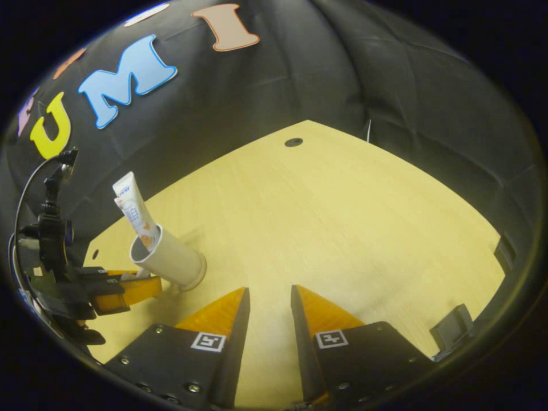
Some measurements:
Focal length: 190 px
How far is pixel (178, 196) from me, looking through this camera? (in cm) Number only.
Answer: 50.9
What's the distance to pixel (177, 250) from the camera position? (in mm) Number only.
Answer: 240
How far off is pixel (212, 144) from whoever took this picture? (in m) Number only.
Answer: 0.560
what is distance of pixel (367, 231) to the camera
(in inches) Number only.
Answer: 9.6
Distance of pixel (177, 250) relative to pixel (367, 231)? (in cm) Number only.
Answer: 28.7
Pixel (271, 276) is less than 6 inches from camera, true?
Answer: no
